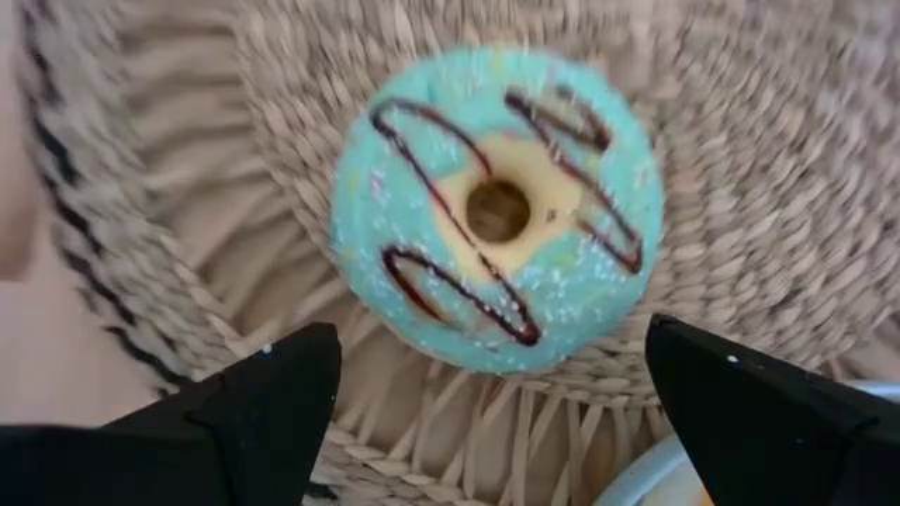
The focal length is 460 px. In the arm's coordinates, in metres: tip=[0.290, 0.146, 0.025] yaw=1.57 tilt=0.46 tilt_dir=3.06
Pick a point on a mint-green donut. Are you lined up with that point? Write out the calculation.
Mint-green donut: pixel (495, 208)
Spot straight below the gripper: (496, 332)
Error right in the picture: about 0.000 m
Error up in the picture: about 0.029 m
Picture right, in the arm's axes = (cos(yaw), sin(yaw)) = (cos(1.57), sin(1.57)) = (0.001, 1.000)
Picture up, in the arm's axes = (-sin(yaw), cos(yaw)) = (-1.000, 0.001)
Move = error right * picture right + error up * picture up = 0.000 * (0.001, 1.000) + 0.029 * (-1.000, 0.001) = (-0.029, 0.000) m
New position = tip + move = (0.290, 0.146) + (-0.029, 0.000) = (0.261, 0.146) m
Length of the move = sqrt((-0.029)^2 + 0.000^2) = 0.029 m
Lined up (within 0.02 m)? 0.029 >= 0.02, so no
